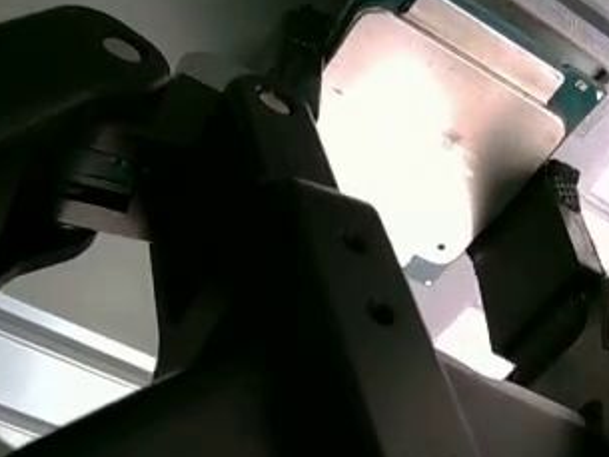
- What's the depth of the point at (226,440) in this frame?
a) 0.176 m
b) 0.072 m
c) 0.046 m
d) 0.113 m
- b
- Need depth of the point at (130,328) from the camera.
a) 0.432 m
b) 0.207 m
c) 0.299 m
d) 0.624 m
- b
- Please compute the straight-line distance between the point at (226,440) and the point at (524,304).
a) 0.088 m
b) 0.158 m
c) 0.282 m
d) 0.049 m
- a
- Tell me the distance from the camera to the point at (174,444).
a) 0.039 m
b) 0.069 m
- b
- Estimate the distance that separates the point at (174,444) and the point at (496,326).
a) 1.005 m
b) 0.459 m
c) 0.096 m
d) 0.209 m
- c
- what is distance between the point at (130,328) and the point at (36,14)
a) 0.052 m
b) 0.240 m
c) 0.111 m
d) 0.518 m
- c
